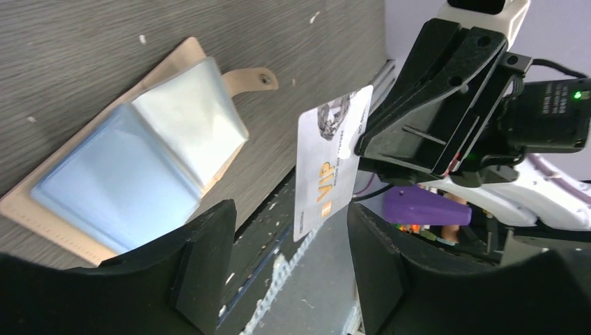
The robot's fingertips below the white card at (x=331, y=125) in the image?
yes
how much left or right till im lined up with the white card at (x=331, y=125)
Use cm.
right 2.1 centimetres
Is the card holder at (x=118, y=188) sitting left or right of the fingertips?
left
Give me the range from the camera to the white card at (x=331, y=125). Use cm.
14.6 centimetres
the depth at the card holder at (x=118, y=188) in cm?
18.7 centimetres
